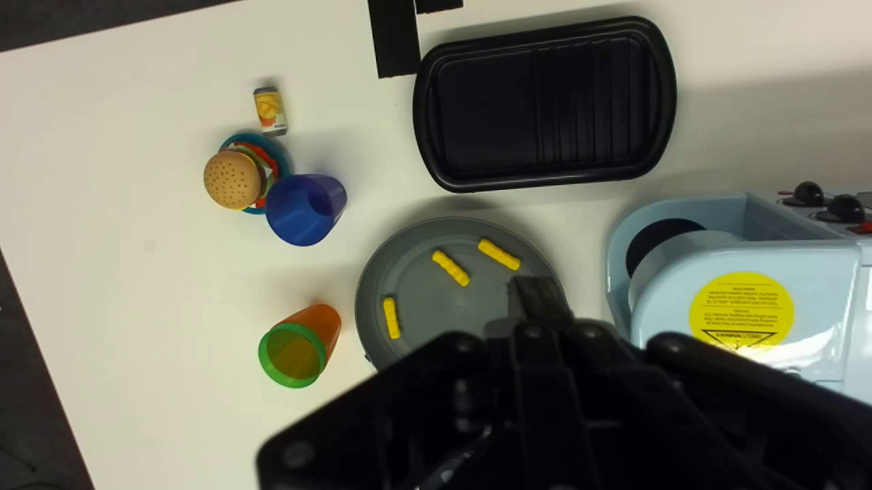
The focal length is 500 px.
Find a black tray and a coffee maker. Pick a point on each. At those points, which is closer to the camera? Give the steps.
Black tray: pixel (546, 109), depth ≈ 52.3 cm
Coffee maker: pixel (818, 292), depth ≈ 33.5 cm
Depths: 33.5 < 52.3
Closer to the camera: coffee maker
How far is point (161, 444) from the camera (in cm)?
79.4
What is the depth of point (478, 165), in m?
0.555
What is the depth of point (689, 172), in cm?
51.8
